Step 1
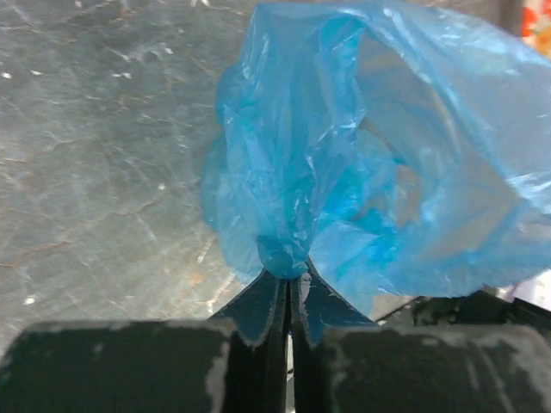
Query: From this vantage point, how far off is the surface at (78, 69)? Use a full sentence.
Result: From the look of it, the surface at (78, 69) is 221 millimeters from the camera.
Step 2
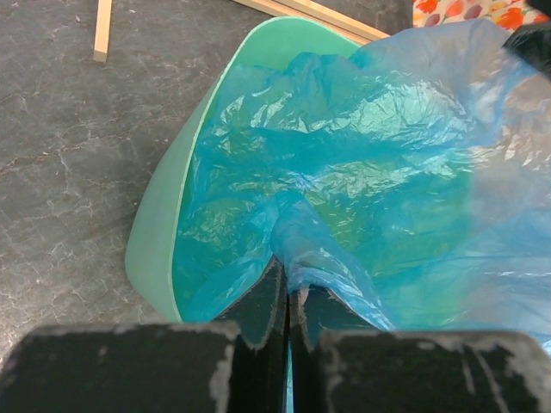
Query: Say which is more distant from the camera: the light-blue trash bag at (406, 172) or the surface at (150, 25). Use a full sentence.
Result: When the light-blue trash bag at (406, 172) and the surface at (150, 25) are compared by camera distance, the farther is the surface at (150, 25).
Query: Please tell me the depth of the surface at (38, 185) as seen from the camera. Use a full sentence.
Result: The depth at the surface at (38, 185) is 371 millimeters.
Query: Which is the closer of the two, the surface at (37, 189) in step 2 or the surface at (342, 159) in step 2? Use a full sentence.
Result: Of the surface at (37, 189) in step 2 and the surface at (342, 159) in step 2, the lower depth value goes to the surface at (342, 159) in step 2.
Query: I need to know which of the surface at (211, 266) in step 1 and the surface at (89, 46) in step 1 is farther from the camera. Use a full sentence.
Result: Between the surface at (211, 266) in step 1 and the surface at (89, 46) in step 1, the greater distance from the camera belongs to the surface at (211, 266) in step 1.
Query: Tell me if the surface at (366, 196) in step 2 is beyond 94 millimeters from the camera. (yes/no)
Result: yes
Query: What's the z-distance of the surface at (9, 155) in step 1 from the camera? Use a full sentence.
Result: From the lens, the surface at (9, 155) in step 1 is about 214 millimeters away.
